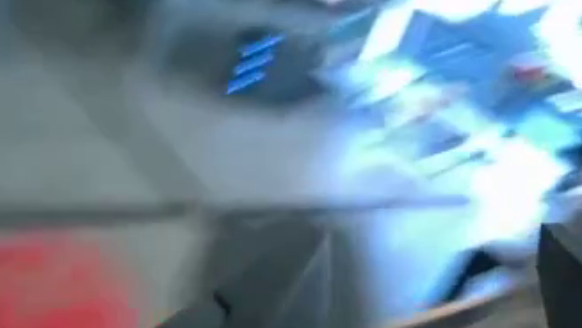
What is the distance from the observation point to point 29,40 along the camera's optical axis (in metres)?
2.919

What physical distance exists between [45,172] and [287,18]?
5.094 ft

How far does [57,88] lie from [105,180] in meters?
0.728

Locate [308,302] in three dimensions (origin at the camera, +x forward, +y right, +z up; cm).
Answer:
(8.3, 0.3, -2.0)

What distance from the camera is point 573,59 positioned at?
9.037 ft

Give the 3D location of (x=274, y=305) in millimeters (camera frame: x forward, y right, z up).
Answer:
(72, -2, -17)

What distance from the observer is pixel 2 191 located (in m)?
1.880

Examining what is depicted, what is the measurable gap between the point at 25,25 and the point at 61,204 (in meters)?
1.400

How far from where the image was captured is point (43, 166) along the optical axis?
81.22 inches

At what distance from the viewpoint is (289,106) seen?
10.713ft

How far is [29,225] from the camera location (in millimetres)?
1780

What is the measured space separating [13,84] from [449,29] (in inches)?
80.12

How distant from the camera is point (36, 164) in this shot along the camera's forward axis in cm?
205.6

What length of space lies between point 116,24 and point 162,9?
0.264m

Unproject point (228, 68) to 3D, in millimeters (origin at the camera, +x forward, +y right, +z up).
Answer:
(3234, -325, 521)

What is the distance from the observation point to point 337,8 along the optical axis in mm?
3090

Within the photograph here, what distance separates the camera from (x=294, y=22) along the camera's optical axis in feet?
10.250
